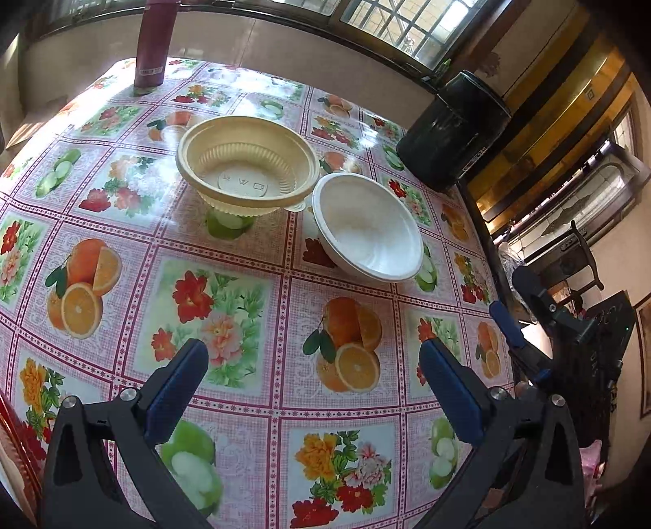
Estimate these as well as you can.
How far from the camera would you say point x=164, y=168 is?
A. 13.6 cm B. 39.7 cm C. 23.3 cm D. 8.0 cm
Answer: C
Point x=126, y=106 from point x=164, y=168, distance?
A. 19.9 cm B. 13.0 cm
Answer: A
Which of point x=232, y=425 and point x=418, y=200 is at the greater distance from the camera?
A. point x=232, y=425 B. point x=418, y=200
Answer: B
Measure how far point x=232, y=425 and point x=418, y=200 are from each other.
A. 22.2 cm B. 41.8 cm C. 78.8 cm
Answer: B
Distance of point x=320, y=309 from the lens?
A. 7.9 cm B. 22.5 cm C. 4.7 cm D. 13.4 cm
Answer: B
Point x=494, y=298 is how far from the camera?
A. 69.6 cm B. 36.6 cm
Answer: B
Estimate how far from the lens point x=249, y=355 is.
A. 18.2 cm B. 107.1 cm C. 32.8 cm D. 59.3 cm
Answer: A
